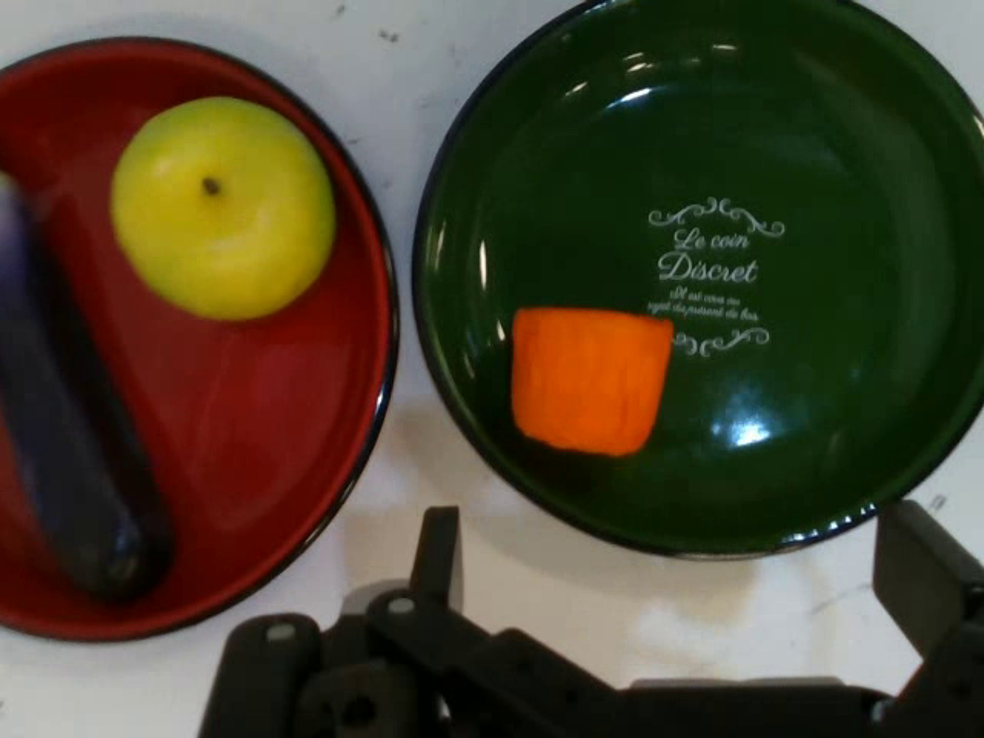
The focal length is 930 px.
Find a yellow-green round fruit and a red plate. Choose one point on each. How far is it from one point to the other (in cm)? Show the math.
Yellow-green round fruit: pixel (223, 200), depth ≈ 34.0 cm
Red plate: pixel (257, 415), depth ≈ 39.7 cm
Gap in the image plane ≈ 8.1 cm
Depth gap = 39.7 − 34.0 = 5.7 cm
Total distance = √(gap in the image plane² + depth gap²) = √(8.1² + 5.7²) = 9.9 cm
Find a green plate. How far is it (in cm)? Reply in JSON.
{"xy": [754, 172], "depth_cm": 38.3}
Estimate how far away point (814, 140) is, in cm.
38.1
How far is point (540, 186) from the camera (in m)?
0.389
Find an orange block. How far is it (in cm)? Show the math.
Pixel: (589, 368)
Opposite edges: (512, 370), (661, 389)
Size in the image = √((661 − 512)² + (389 − 370)²) = 150 px
Real size ≈ 5.5 cm
Depth = focal length × real size / size in the image = 930 × 5.5 / 150 = 34.1 cm
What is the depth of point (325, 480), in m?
0.370
